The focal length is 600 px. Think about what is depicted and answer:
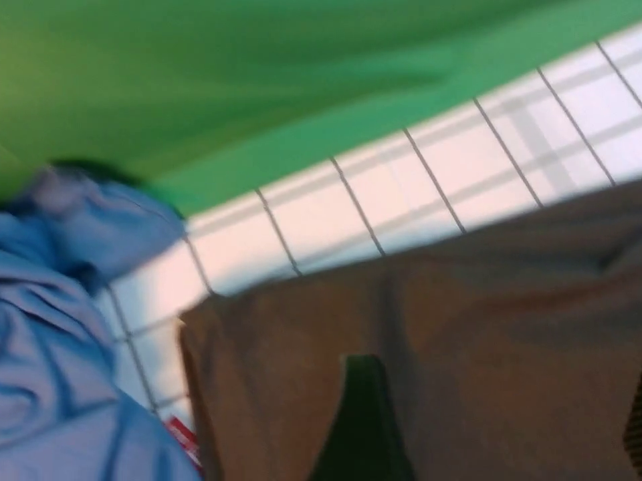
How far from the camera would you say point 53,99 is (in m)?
0.234

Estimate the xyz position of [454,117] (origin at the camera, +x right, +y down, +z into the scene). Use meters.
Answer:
(0.080, -0.074, 0.370)

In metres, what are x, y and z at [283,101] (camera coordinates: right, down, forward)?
(-0.019, -0.071, 0.311)

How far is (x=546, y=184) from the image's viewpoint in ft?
1.197

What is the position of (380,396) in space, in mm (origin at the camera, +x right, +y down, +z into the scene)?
(9, 25, 96)

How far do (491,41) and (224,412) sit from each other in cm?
24.8

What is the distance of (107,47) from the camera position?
22.1cm

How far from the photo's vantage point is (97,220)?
11.56 inches

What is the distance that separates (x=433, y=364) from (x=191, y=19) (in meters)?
0.204

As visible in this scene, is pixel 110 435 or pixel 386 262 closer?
pixel 110 435

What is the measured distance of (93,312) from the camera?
0.903 feet

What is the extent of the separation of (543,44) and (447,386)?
0.692ft

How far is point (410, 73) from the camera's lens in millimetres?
337

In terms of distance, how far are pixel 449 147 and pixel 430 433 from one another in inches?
6.46

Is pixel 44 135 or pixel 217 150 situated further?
pixel 217 150

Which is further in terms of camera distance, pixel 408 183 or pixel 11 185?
pixel 408 183

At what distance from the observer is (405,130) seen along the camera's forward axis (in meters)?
0.364

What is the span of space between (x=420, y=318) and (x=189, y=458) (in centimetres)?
13.8

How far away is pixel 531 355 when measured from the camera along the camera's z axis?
0.327 meters

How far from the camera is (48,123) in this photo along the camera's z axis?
246mm

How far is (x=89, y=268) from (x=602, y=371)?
268 millimetres
